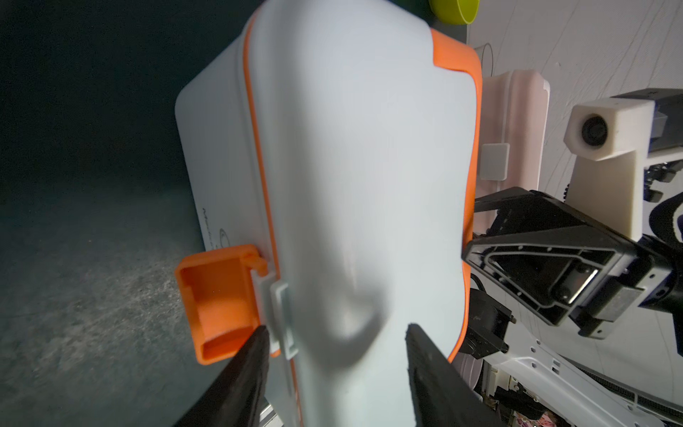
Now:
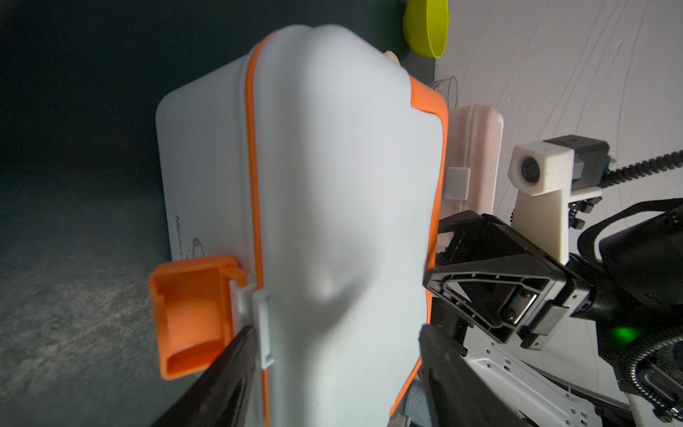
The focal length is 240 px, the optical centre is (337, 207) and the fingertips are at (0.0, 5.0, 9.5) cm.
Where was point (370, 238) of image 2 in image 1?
[392, 217]
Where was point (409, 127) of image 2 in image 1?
[433, 90]
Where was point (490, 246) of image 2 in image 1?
[540, 222]
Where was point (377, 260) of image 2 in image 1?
[404, 239]
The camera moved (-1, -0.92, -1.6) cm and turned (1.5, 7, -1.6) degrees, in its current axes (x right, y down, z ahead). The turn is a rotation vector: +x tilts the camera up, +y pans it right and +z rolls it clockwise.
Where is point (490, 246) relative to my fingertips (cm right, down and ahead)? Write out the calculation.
Same point in image 1: (540, 222)
Lens distortion: small, but non-square pixels can throw off triangulation
Estimated depth ≈ 20.9 cm
Right of the camera ≈ 13.4 cm
Down from the camera ≈ 3.2 cm
Offset = (right, down, depth) - fingertips = (13.4, 3.2, 20.9) - (0.0, 5.0, 9.5) = (13.4, -1.8, 11.4) cm
Is that point where the fingertips would close? no
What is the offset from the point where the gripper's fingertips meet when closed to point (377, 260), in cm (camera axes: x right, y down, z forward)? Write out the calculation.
Same point in image 1: (404, 239)
Lens distortion: small
With the camera's turn undone = (404, 239) rotated by (-1.5, -7, 1.6) degrees = (373, 246)
Disparity in y = 246 - 260 = -14 px
Pixels from centre = 246 - 207 = 39 px
Depth = (focal length × move down - pixels from centre × move ahead) / disparity = (240 × (-0.92) - 39 × (-1.6)) / (-14) = (-220.8 - (-62.4)) / (-14) = -158.4 / (-14) = 11.3 cm
Right of the camera = (x - centre x) × depth / focal length = (377 - 337) × 11.3 / 240 = 1.9 cm
Down from the camera = (y - centre y) × depth / focal length = (260 - 207) × 11.3 / 240 = 2.5 cm
Offset = (right, down, depth) - fingertips = (1.9, 2.5, 11.3) - (0.0, 5.0, 9.5) = (1.9, -2.5, 1.8) cm
Is that point where the fingertips would close? no
